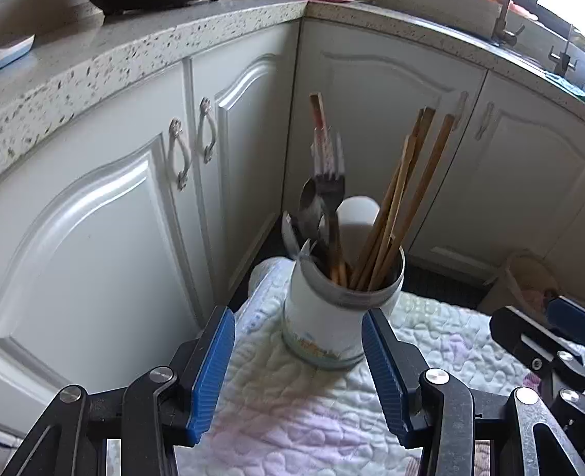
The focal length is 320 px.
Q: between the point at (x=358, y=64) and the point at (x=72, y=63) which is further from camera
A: The farther one is the point at (x=358, y=64).
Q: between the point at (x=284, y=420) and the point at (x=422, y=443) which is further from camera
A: The farther one is the point at (x=284, y=420).
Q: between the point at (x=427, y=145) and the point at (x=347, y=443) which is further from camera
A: The farther one is the point at (x=427, y=145).
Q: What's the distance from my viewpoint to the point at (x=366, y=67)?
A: The depth is 66.5 cm.
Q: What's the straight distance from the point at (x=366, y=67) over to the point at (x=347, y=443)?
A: I get 73.8 cm.
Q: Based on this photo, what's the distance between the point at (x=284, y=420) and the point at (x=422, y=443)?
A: Roughly 24.0 cm in a straight line.
